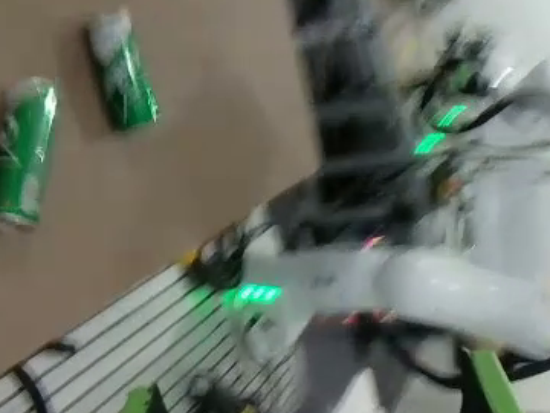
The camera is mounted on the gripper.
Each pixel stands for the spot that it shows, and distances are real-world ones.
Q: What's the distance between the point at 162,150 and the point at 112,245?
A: approx 15.1 centimetres
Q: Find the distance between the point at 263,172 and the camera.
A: The depth is 90.6 centimetres.
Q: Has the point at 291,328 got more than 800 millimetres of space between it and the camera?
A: yes
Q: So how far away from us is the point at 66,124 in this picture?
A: Depth: 56.5 centimetres.
